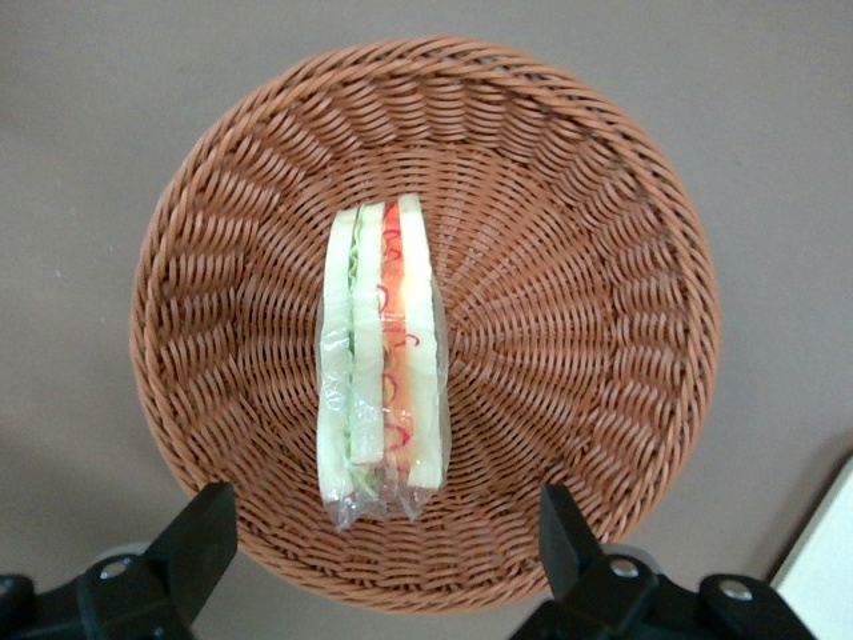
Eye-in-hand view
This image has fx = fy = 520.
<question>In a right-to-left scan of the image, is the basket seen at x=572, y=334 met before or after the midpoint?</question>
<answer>before</answer>
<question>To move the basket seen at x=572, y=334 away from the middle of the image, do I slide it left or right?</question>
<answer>right</answer>
